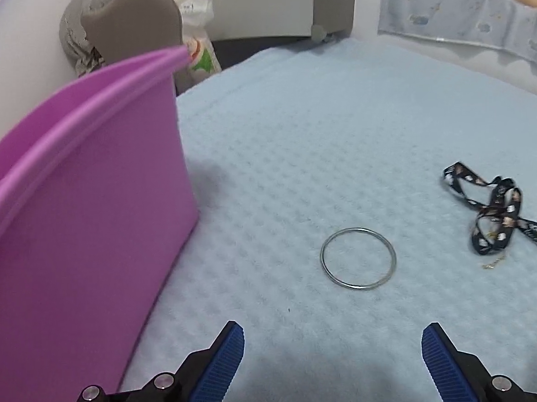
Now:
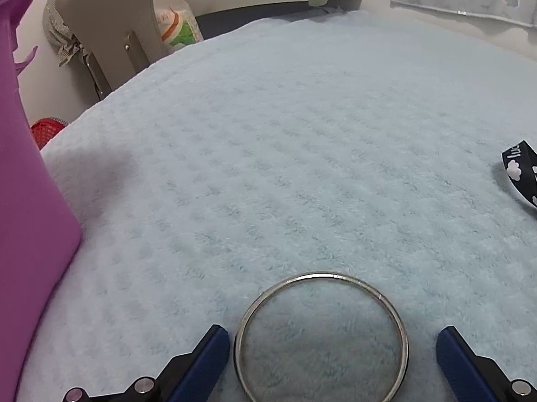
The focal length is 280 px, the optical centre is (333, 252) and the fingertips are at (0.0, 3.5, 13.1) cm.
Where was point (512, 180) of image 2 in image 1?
[449, 185]
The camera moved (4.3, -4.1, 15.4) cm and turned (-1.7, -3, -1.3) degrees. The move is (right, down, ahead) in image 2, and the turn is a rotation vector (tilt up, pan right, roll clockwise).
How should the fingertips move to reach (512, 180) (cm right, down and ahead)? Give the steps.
Match in image 1: (449, 185)
Lens distortion: too large to triangulate
Depth ≈ 15.8 cm
Right of the camera ≈ 12.2 cm
Down from the camera ≈ -4.9 cm
Offset = (right, down, depth) − fingertips = (12.2, -4.9, 15.8) − (0.0, 3.5, 13.1) = (12.2, -8.4, 2.7) cm
Would the fingertips close on that exact spot? no
